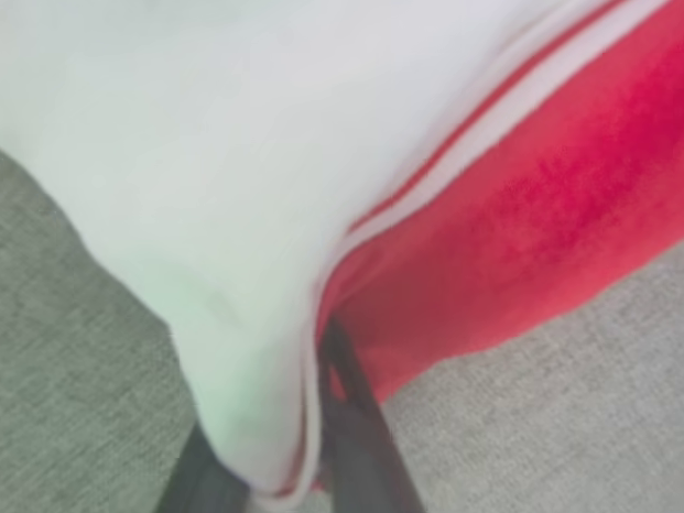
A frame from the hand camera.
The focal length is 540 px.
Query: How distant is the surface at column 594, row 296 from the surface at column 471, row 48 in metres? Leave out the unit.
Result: 0.053
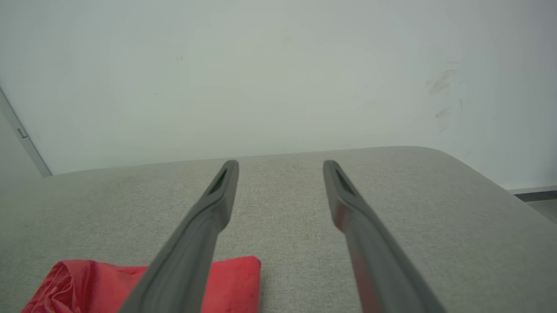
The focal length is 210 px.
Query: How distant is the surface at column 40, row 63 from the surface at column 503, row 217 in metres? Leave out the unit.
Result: 1.169
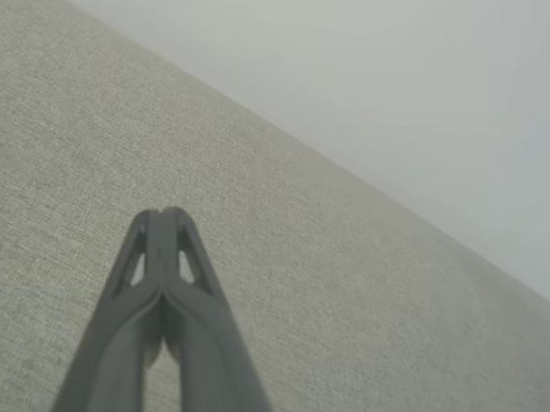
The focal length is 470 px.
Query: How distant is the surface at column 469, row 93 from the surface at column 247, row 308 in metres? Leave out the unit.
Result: 0.530
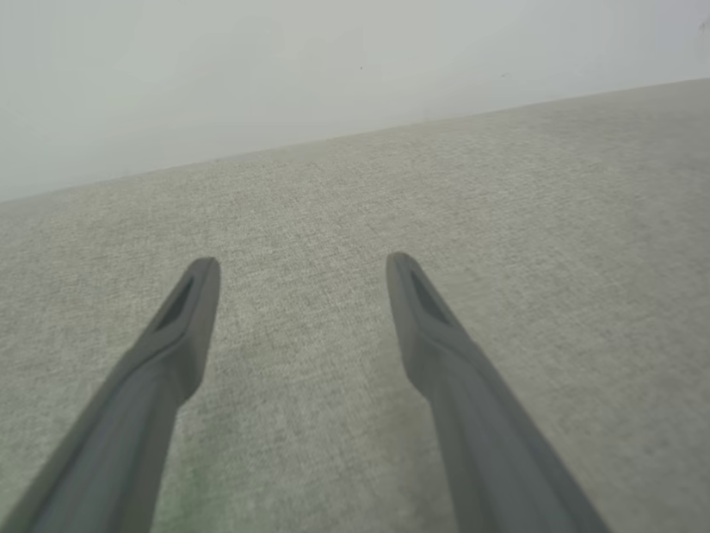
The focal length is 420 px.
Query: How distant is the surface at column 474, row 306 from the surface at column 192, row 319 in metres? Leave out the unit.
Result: 0.101
